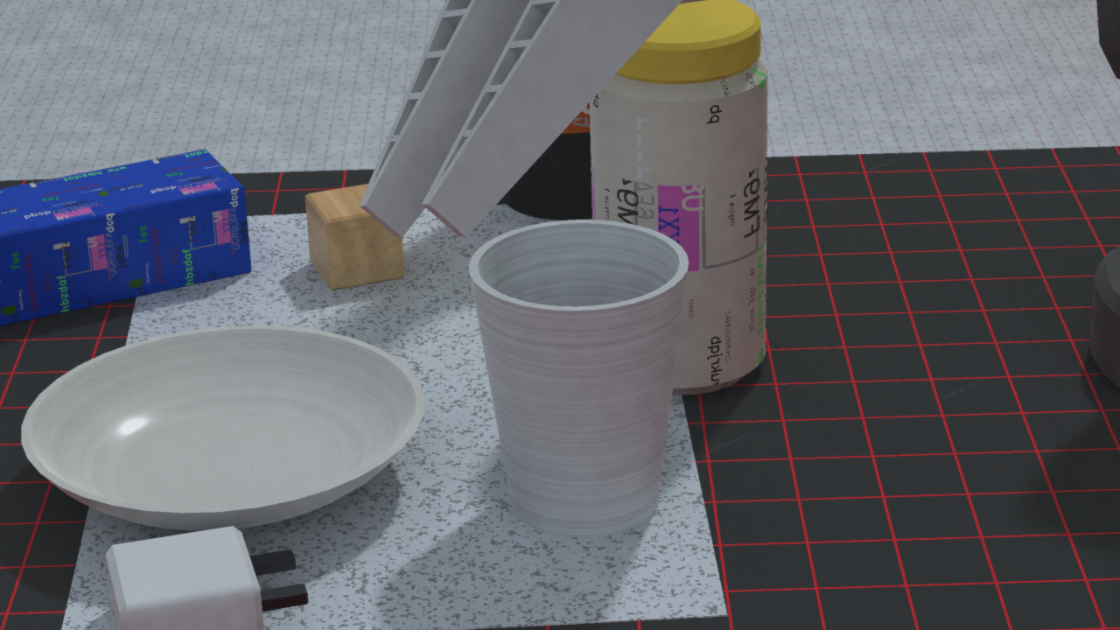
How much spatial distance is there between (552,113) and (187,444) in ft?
1.185

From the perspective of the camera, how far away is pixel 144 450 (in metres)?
0.918

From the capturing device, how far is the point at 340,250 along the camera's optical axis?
1.038 meters

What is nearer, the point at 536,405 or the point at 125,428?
the point at 536,405

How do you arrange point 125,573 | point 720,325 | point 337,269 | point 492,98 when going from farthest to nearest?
point 337,269, point 720,325, point 125,573, point 492,98

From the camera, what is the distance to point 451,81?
2.052 feet

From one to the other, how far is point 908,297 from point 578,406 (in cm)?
23.7

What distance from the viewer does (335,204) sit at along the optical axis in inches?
41.17

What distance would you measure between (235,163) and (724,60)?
2.707 m

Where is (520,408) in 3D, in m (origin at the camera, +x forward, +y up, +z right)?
(0.843, -0.030, -0.013)

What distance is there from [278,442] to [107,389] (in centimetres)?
6.7

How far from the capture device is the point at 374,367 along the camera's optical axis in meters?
0.933

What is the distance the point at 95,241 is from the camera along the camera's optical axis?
1027mm

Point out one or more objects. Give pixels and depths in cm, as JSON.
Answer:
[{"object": "cup", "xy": [581, 367], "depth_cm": 82.6}, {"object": "jar", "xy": [696, 176], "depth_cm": 91.0}]

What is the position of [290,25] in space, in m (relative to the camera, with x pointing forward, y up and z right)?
(4.072, 0.456, -0.426)

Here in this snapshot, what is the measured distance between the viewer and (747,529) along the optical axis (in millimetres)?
865

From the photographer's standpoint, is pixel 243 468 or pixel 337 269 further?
pixel 337 269

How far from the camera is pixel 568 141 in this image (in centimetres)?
108.8
